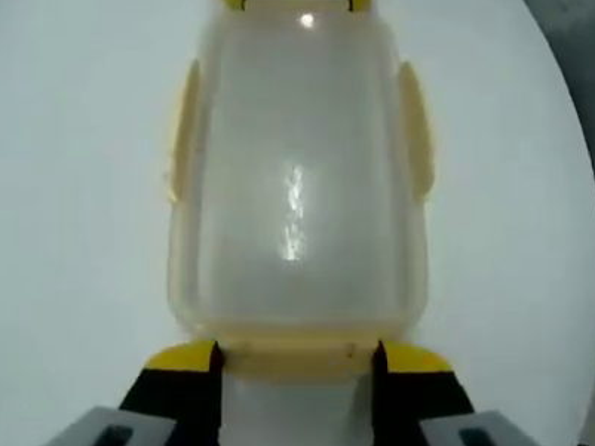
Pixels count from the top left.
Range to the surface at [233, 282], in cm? about 12.9 centimeters
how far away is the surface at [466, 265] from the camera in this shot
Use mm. about 132 millimeters
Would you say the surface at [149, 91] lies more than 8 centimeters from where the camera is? yes
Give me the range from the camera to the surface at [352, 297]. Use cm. about 12.4 centimeters
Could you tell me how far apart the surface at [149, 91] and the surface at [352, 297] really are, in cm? about 15.1 centimeters
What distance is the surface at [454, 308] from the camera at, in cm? about 12.8 centimeters
